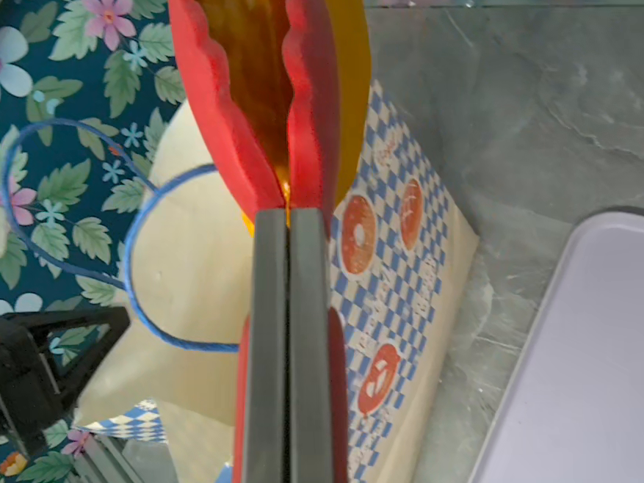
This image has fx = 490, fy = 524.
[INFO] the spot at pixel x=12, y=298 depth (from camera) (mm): 598
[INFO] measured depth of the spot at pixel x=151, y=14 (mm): 638
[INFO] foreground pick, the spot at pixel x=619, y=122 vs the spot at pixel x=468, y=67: spot at pixel x=619, y=122
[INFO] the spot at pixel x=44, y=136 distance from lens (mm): 581
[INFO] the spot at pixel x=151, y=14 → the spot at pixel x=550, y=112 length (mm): 489
